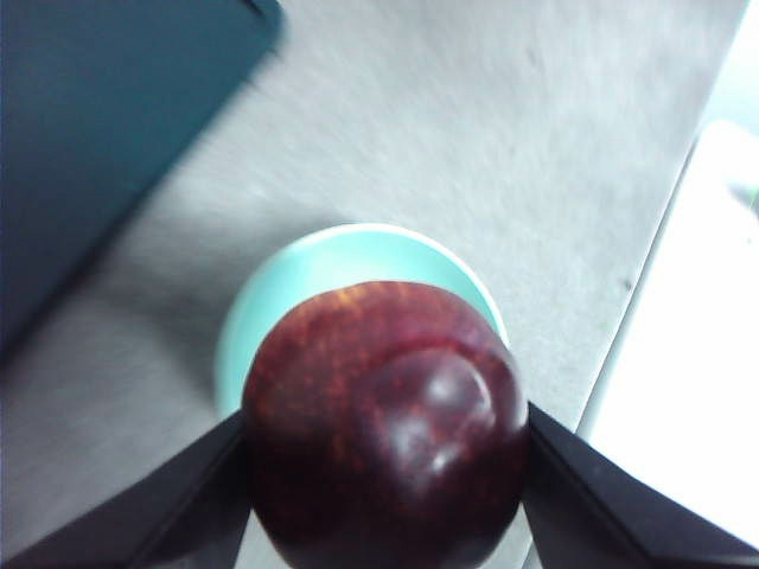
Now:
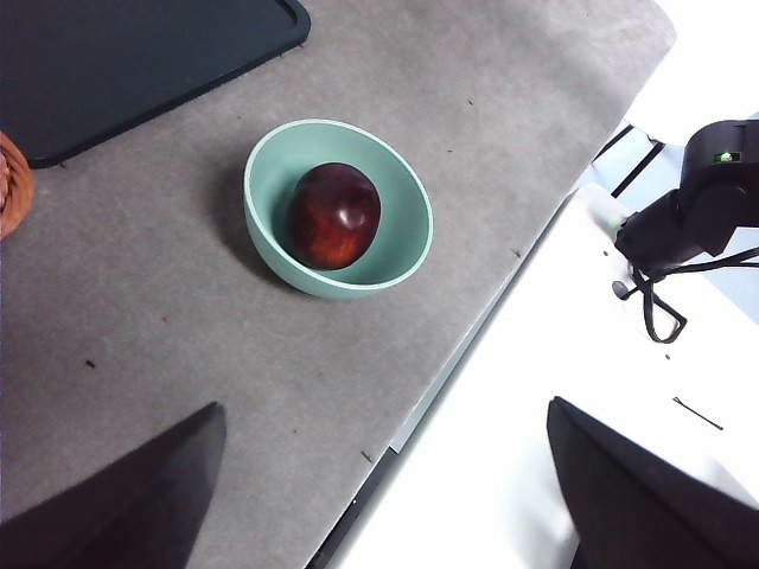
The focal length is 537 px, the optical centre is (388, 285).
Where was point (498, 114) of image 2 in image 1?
[573, 60]
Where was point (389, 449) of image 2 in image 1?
out of view
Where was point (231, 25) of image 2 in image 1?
[170, 59]
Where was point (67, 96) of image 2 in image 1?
out of view
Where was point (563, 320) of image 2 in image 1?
[702, 370]
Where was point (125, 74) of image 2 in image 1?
[39, 204]
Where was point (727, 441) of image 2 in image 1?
out of view
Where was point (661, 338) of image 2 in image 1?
out of view
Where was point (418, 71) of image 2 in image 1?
[447, 31]
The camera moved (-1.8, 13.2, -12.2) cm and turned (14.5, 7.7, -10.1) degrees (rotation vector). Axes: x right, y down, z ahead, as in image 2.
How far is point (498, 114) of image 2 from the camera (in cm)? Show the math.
Match in image 1: (573, 60)
Lens distortion: small
Corrected for the turn = (573, 60) rotated by (-14.5, -7.7, 10.1) degrees = (508, 238)
Shift in y = 238 - 114 = 124 px
Pixels from centre = 238 - 285 = -47 px
Depth = (focal length * move down - pixels from centre * move ahead) / shift = (537 * 13.2 - (-47) * (-12.2)) / 124 = (7088.4 - 573.4) / 124 = 6515 / 124 = 52.5 cm
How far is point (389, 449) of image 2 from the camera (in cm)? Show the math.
Match in image 1: out of view, so can't triangulate
Depth by eye: about 33.5 cm
